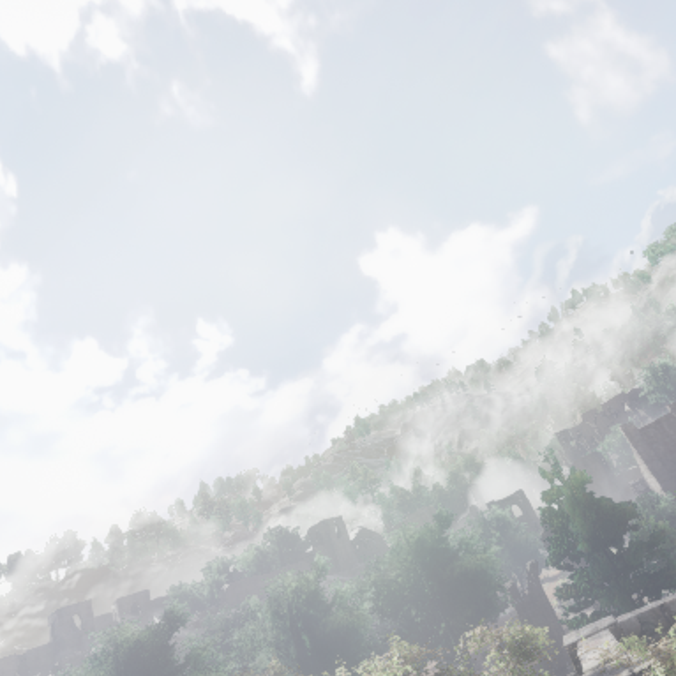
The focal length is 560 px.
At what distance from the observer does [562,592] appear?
29874mm

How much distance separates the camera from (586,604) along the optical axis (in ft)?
95.6

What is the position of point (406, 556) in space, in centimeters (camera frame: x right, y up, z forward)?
(510, -1604, 4579)

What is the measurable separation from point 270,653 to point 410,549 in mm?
11438

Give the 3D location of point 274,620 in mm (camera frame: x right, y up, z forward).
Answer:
(-4393, -18452, 40904)

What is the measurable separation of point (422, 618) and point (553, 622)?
467 inches

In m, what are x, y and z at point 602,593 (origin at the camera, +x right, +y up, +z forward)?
(12.29, -11.56, 28.67)

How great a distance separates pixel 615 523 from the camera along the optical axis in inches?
1116

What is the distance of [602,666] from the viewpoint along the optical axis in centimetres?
1044

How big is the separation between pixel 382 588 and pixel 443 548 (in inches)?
217

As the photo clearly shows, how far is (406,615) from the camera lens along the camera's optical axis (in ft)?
146

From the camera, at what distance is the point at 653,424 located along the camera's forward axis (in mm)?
58968

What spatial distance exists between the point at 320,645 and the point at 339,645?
150 cm

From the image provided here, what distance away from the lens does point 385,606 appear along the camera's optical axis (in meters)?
45.0

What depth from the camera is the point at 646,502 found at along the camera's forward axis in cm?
5018

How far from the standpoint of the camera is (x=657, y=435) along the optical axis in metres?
58.7
